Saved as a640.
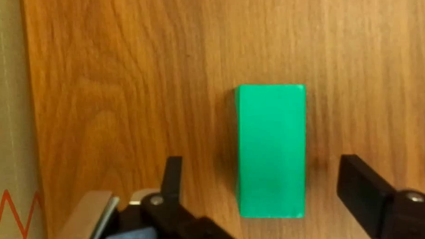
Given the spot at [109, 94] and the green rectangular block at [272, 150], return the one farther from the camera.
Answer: spot at [109, 94]
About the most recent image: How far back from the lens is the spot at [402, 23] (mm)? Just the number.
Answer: 189
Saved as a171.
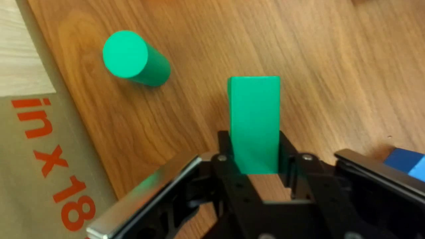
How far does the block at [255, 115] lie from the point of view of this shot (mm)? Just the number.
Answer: 155
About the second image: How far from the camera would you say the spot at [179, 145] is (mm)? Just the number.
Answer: 228
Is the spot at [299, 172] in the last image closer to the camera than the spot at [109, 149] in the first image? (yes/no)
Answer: yes
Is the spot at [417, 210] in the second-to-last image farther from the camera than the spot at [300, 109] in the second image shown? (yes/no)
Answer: no
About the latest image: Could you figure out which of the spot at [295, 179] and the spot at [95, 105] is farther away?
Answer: spot at [95, 105]
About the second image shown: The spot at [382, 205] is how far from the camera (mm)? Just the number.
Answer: 102
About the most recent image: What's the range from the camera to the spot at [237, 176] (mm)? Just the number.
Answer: 104
